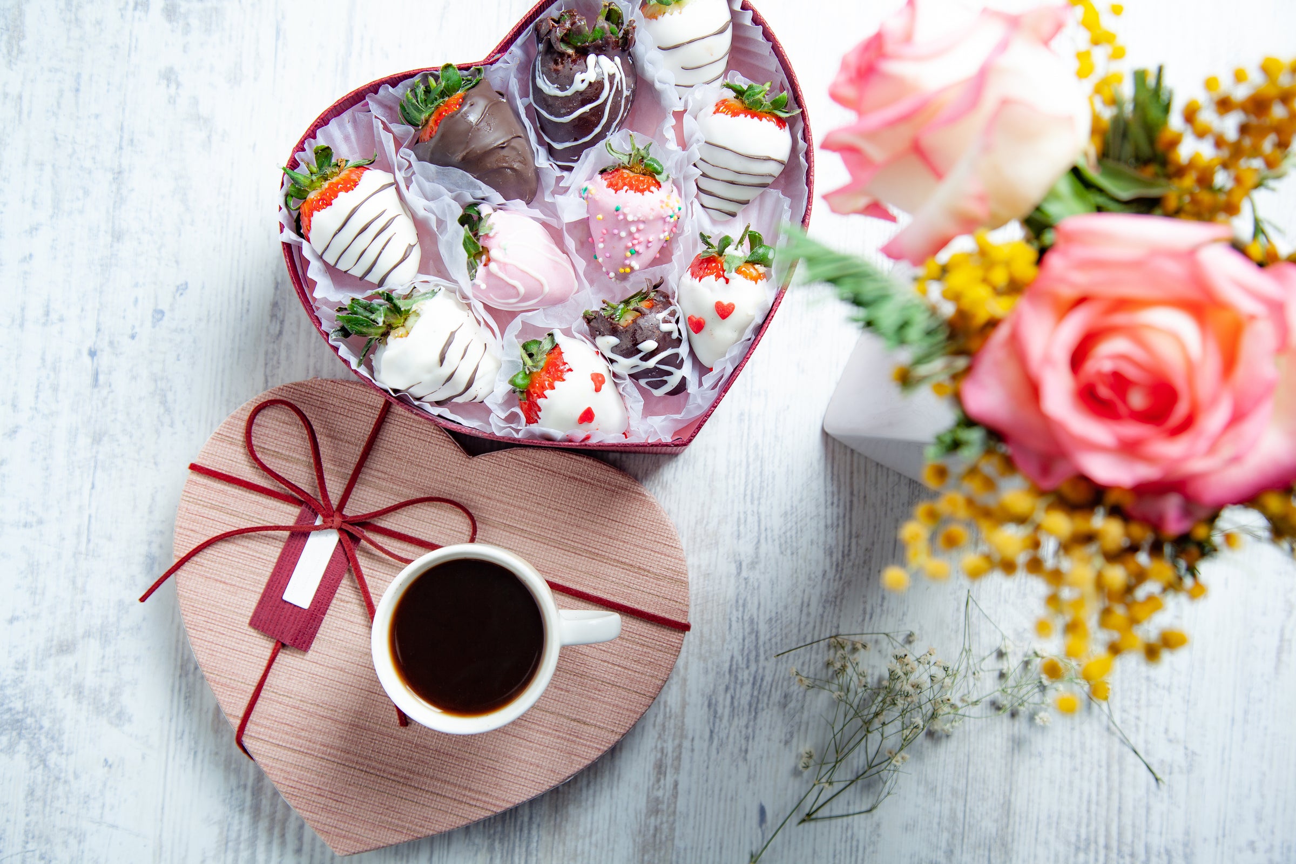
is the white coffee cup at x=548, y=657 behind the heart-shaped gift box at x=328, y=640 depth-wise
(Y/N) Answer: N
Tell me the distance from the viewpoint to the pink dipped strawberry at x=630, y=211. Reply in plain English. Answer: The pink dipped strawberry at x=630, y=211 has a depth from the camera of 318 mm.
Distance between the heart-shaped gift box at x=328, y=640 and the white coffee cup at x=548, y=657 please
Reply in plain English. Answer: The direct distance between the heart-shaped gift box at x=328, y=640 and the white coffee cup at x=548, y=657 works out to 96 mm.
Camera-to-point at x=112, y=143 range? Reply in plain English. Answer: The distance from the camera to the point at x=112, y=143 is 375 mm.
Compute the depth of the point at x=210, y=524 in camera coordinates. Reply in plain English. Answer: The point at x=210, y=524 is at a depth of 350 mm.
